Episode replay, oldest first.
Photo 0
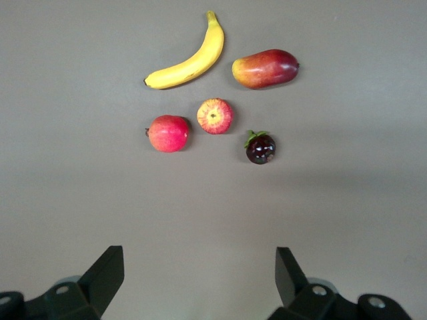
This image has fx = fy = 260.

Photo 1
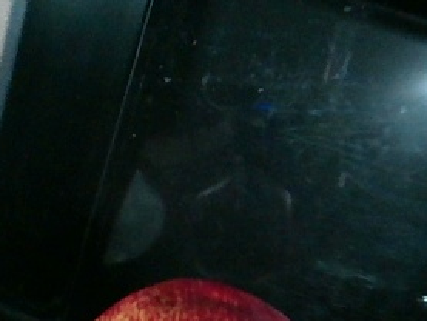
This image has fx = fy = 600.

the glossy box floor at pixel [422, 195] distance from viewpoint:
24 cm.
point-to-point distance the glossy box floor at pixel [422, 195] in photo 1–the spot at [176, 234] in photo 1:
10 cm.
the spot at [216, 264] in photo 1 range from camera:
26 cm.
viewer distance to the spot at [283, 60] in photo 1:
24 cm.
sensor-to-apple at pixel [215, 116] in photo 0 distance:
48 cm.
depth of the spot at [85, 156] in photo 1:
23 cm.
